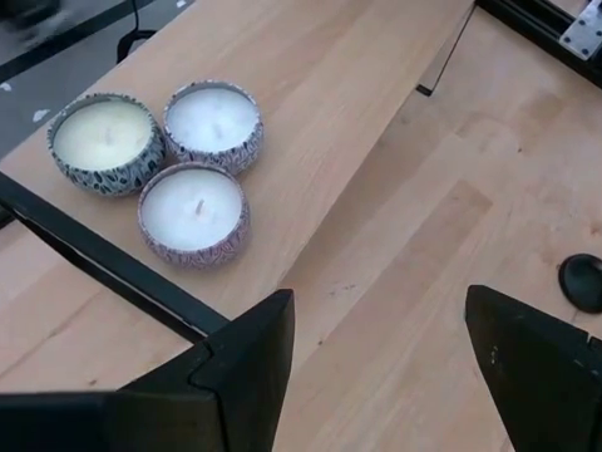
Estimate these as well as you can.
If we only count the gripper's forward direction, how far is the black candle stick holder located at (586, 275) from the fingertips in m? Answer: About 0.305 meters.
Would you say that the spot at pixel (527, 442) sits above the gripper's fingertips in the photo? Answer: No.
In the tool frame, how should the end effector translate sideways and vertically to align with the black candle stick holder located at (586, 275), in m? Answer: 0.259 meters right; 0.143 meters down.
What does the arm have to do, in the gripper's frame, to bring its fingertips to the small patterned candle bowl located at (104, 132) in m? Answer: 0.154 meters left; 0.027 meters up; 0.153 meters forward.
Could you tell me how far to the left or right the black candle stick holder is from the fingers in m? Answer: 0.259 meters right.
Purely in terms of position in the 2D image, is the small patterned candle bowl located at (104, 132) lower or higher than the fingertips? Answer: Higher.
